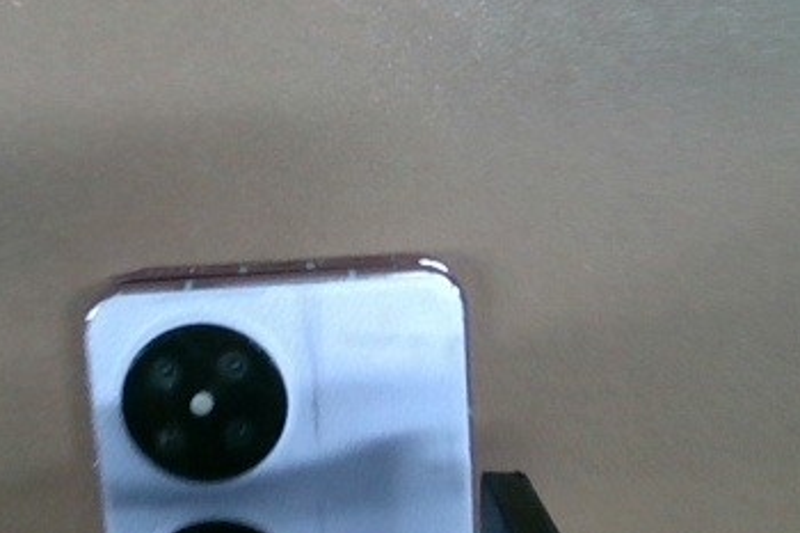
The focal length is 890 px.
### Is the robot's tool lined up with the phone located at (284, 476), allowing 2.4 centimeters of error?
yes

